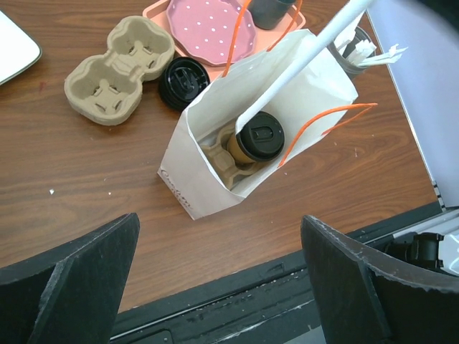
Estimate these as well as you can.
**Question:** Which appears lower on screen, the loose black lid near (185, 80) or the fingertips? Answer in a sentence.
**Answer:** In the picture, the fingertips appear lower than the loose black lid near (185, 80).

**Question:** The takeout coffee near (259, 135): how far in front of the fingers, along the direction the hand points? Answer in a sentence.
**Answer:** For the fingertips to be even with the takeout coffee near (259, 135), the arm must advance 27.6 centimetres.

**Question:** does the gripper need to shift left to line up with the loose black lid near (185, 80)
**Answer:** yes

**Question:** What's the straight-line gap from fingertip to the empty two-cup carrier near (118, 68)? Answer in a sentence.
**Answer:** The gap between the jaw tips and the empty two-cup carrier near (118, 68) is about 42.8 centimetres.

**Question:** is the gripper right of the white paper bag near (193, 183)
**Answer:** yes

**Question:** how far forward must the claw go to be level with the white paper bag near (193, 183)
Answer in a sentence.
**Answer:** The fingertips would draw even with the white paper bag near (193, 183) after a forward move of 15.3 centimetres.

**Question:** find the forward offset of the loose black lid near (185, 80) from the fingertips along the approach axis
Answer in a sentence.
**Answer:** The gripper's remaining advance to be level with the loose black lid near (185, 80) is 40.4 centimetres.

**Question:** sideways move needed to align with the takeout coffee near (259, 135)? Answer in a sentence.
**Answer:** The side-to-side move that centers the gripper on the takeout coffee near (259, 135) is 5.3 centimetres to the right.

